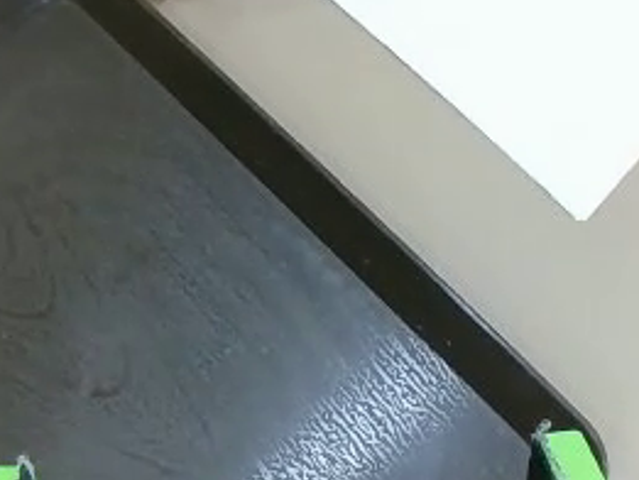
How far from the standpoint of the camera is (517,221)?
0.43 meters

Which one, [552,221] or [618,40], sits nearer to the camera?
[552,221]

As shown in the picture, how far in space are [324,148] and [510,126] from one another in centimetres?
9.7

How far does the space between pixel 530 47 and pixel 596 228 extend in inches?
4.13

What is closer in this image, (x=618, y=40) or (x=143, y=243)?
(x=143, y=243)

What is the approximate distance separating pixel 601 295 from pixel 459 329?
8.3 centimetres

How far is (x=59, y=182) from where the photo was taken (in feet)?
1.36

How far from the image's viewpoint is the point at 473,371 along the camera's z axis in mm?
392

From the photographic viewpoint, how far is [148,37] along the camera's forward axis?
0.43m

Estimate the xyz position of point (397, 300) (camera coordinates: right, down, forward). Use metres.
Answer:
(0.036, 0.027, 0.401)

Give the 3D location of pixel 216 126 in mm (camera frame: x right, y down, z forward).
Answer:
(-49, -55, 422)

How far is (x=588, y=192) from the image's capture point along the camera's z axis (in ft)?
1.43

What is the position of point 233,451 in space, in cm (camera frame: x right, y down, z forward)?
(-3.7, 9.4, 38.2)

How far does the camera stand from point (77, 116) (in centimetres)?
42.5

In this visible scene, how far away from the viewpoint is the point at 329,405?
39.1cm

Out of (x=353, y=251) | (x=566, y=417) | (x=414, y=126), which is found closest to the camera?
(x=566, y=417)

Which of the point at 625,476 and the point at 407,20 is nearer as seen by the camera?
the point at 625,476

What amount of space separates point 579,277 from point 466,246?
5.9 centimetres

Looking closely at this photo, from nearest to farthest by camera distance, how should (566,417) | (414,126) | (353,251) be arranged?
(566,417)
(353,251)
(414,126)

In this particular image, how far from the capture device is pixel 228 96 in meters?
0.41

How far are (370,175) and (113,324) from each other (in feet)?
0.47

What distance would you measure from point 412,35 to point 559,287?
152 mm

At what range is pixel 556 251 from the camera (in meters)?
0.43
